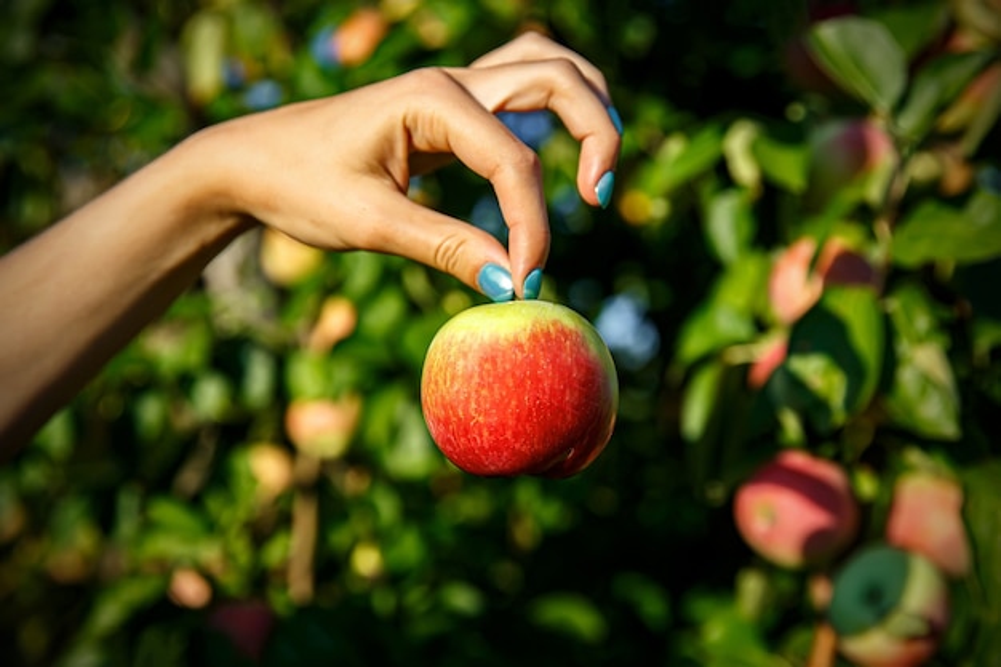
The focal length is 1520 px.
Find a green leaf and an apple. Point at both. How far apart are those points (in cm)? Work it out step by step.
Green leaf: at (920, 370), depth ≈ 72.0 cm
Apple: at (520, 391), depth ≈ 56.6 cm
Offset in the image plane ≈ 19.1 cm
Depth offset = 72.0 - 56.6 = 15.4 cm
Total distance = √(offset in the image plane² + depth offset²) = √(19.1² + 15.4²) = 24.5 cm
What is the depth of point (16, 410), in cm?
62.2
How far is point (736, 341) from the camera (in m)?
0.790
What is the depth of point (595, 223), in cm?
105.4
